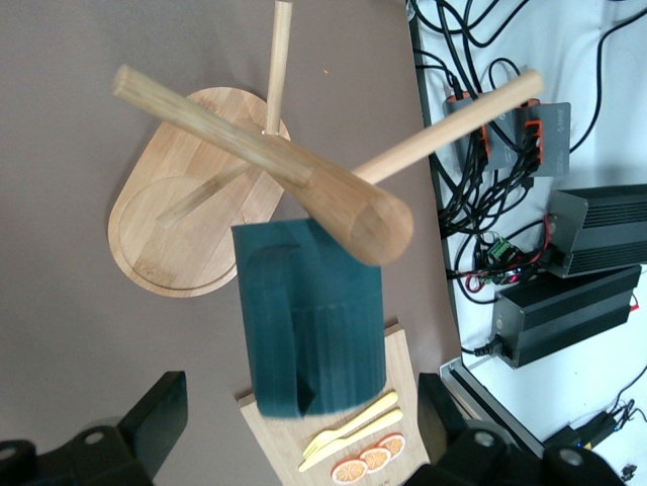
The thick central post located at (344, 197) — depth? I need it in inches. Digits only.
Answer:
5.3
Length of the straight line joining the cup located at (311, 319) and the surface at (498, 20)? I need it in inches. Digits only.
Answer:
17.3
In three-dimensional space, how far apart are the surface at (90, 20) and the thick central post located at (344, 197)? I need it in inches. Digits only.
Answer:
11.9
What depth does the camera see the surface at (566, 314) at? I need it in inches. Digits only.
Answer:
23.6
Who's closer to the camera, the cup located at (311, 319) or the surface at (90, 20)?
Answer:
cup located at (311, 319)
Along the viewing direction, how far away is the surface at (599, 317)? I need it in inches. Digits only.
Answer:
24.9
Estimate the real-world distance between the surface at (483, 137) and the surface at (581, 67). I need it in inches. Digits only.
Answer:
7.8
